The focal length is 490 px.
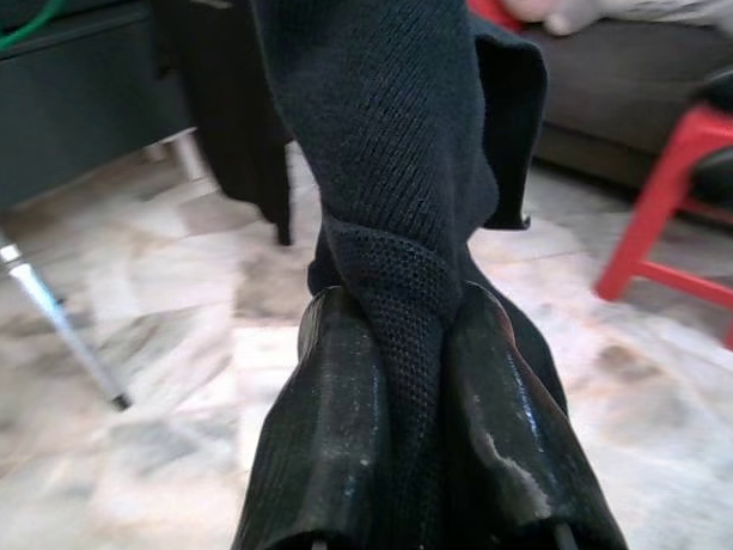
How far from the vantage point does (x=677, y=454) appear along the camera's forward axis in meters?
0.880

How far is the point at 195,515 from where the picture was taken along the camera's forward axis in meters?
0.826

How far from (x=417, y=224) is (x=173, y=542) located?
0.918m

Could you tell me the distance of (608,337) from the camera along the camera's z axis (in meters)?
1.066

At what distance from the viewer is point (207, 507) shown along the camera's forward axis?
83.5 cm

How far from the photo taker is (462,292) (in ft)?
0.248

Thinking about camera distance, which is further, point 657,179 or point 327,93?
point 657,179

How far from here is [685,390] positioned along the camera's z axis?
3.180 feet

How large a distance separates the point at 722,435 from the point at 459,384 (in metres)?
1.109

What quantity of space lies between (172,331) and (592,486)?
3.870 feet

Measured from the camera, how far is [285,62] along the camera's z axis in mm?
83

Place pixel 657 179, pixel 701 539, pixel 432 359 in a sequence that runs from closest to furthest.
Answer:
pixel 432 359 → pixel 701 539 → pixel 657 179

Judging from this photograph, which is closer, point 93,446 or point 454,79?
point 454,79

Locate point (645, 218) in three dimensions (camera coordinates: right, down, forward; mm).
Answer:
(588, -120, 1016)

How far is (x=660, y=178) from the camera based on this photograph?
96.3 cm

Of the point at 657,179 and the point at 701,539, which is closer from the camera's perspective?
the point at 701,539

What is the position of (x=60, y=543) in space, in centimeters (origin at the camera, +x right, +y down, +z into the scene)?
(-51.6, 45.3, 80.0)

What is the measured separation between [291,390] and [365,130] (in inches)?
1.54

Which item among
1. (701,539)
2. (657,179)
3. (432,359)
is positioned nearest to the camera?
(432,359)

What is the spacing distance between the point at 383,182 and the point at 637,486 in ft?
3.245

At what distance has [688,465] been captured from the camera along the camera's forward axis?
0.867 metres

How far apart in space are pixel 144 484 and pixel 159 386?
0.698 feet

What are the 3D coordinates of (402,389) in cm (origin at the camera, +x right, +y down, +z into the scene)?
(0.5, 1.5, 6.4)
